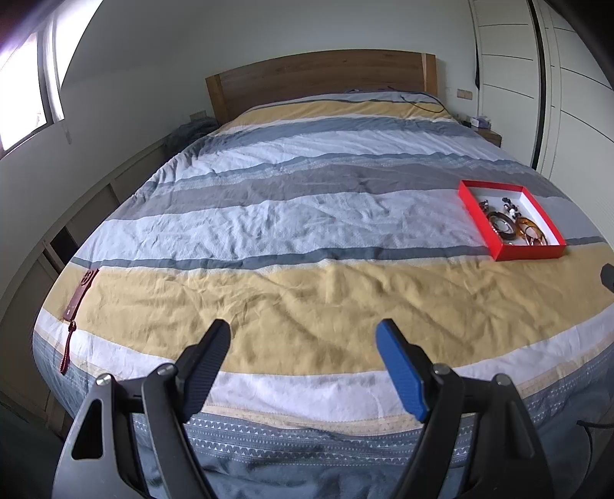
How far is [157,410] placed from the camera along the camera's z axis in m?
0.050

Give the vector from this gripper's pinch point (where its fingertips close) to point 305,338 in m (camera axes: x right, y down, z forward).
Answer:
(0.002, 0.058, 0.132)

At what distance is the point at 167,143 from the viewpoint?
1571mm

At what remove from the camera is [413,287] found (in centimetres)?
29.1

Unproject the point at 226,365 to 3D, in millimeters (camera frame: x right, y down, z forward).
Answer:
(-93, 131, 255)

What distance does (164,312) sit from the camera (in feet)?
1.047

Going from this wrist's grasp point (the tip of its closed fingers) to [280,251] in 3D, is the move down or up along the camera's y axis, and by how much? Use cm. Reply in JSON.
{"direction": "up", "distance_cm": 4.7}

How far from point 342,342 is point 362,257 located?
139mm

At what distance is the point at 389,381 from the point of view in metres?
0.207

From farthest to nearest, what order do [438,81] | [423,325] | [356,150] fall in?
1. [438,81]
2. [356,150]
3. [423,325]

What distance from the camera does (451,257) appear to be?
321mm

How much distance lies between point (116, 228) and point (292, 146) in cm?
67.3

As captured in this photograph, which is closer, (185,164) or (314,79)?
(185,164)

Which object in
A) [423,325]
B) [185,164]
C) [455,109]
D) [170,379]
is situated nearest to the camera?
[170,379]

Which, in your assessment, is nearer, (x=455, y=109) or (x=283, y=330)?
(x=283, y=330)

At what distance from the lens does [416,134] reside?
2.687 ft

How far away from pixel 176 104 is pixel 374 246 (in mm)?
2213

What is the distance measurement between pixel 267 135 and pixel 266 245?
2.873 ft

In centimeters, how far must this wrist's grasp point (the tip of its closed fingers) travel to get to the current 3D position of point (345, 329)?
14.9

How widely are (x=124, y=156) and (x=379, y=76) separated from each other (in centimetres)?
197.4

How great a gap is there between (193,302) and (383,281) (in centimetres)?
28.0

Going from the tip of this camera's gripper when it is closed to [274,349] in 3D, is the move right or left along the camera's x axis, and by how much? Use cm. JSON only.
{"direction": "left", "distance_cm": 3.3}

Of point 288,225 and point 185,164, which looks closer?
point 288,225

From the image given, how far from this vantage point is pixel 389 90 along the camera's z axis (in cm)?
135.1

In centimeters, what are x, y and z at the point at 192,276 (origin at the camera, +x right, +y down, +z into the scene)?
(-19.1, 3.0, 37.2)

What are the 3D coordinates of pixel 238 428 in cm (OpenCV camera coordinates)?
(-6.3, 16.5, 17.9)

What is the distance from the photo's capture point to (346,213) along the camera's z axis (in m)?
0.435
